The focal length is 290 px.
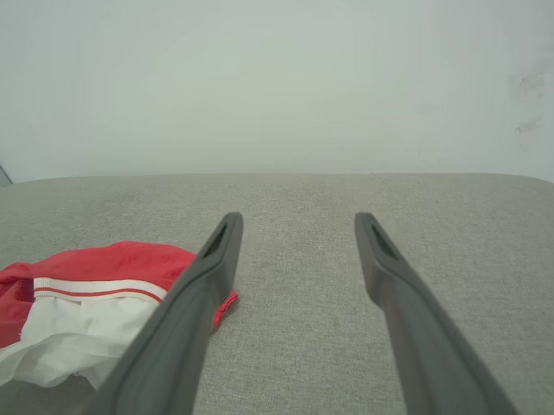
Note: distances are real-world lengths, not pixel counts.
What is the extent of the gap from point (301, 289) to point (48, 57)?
0.783 meters

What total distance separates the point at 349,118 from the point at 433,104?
167mm

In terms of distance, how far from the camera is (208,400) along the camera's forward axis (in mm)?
207

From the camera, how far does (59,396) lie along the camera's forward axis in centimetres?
22.4

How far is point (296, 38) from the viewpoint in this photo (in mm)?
528

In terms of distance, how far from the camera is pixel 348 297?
258mm

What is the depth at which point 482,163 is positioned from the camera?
0.582 meters

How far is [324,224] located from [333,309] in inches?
4.74

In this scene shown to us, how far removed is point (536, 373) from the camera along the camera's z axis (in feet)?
0.614

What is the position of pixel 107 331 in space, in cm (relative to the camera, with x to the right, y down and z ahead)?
(-12.2, 9.0, 20.9)

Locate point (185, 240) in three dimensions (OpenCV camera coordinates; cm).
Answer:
(-11.1, 4.0, 35.3)

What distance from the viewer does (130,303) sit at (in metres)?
0.231

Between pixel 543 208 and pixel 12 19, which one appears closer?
pixel 543 208

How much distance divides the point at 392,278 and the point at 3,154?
3.778 feet

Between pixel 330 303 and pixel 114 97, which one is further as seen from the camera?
pixel 114 97

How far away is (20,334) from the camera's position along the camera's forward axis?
0.683 ft

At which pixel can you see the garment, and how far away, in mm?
[99, 271], 265 mm

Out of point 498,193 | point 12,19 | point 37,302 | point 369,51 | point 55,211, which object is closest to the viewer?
point 37,302
